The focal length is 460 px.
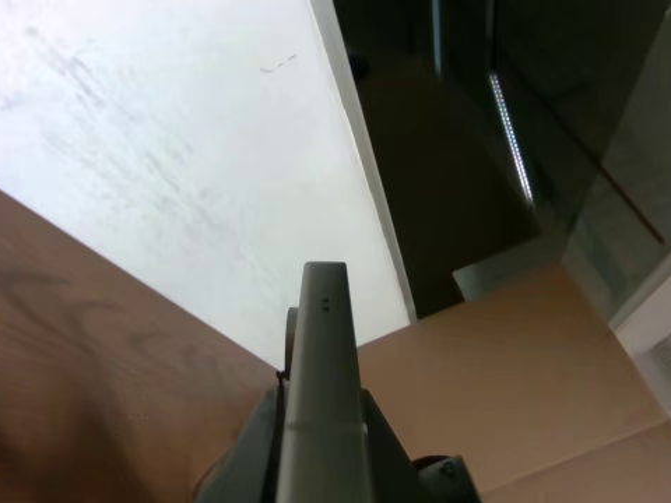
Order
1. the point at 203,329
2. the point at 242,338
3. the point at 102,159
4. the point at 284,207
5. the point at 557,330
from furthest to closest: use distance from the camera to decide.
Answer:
the point at 557,330 → the point at 242,338 → the point at 203,329 → the point at 284,207 → the point at 102,159

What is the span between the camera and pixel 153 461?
516 millimetres

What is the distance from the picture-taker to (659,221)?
1.76 meters

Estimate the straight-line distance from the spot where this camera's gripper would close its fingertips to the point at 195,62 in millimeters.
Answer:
401

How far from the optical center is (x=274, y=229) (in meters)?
0.66

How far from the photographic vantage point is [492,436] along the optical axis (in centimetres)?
98.6

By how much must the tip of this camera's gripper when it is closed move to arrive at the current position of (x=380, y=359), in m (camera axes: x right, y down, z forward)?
(0.114, 0.236, 1.037)

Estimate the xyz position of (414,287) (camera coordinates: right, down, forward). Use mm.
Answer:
(190, 86, 1101)

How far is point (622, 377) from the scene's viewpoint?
958mm

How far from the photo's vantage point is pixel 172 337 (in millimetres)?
683

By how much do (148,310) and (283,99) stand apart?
366mm

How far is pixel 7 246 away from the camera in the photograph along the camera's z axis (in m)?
0.43

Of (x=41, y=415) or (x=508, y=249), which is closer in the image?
(x=41, y=415)

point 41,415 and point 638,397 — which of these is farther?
point 638,397

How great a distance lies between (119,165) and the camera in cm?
48.0

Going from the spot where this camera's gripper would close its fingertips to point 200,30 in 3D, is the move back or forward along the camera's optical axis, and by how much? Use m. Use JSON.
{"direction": "forward", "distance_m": 0.296}

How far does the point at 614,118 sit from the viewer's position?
1.78m

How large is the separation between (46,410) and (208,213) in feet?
0.93

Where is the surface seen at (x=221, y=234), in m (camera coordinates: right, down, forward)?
(-0.158, -0.024, 0.629)

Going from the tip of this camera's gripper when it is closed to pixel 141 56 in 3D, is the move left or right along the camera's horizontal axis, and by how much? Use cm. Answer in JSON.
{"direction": "left", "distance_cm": 16.8}

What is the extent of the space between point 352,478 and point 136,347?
0.59m

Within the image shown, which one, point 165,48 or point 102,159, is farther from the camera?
point 102,159

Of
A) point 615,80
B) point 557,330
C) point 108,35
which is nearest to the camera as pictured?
point 108,35

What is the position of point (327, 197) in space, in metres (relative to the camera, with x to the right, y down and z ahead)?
(-0.011, -0.076, 0.641)

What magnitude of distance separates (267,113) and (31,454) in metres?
0.38

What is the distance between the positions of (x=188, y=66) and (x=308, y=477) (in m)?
0.43

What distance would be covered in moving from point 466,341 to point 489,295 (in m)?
0.13
